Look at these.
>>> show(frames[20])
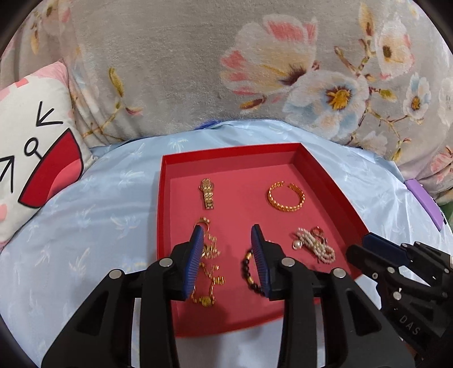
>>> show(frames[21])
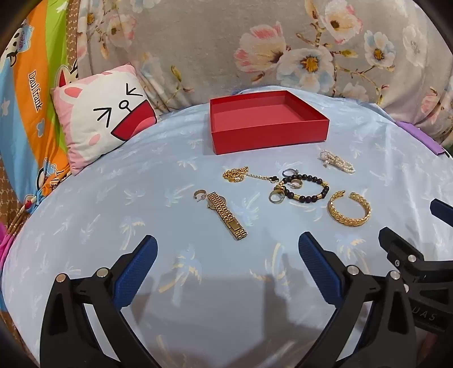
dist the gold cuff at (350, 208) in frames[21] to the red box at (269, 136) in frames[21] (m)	0.194
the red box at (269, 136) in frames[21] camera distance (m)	0.310
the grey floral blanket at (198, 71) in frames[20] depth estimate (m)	0.272
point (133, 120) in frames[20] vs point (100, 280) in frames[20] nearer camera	point (100, 280) in frames[20]
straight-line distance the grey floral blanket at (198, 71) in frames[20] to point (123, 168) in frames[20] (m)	0.227
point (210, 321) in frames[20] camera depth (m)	0.135
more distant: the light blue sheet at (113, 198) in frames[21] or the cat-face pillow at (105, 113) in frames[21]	cat-face pillow
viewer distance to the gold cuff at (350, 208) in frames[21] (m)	0.178
